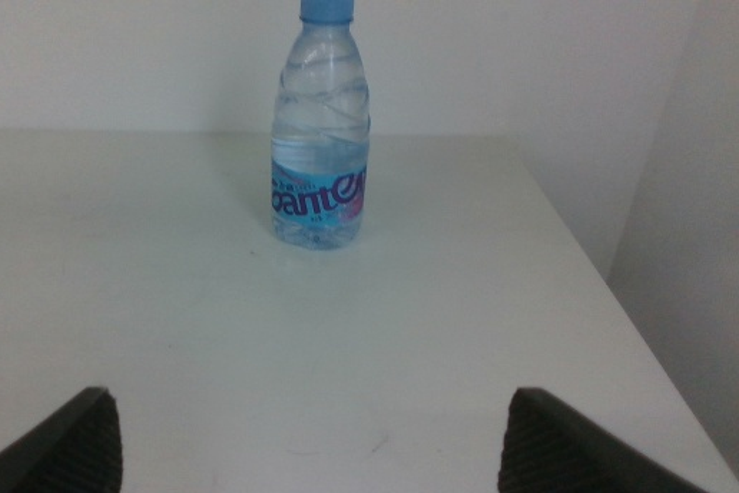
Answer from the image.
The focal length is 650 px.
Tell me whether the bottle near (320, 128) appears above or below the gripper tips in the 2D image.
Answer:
Above.
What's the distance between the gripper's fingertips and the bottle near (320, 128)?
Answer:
Roughly 31.2 centimetres.
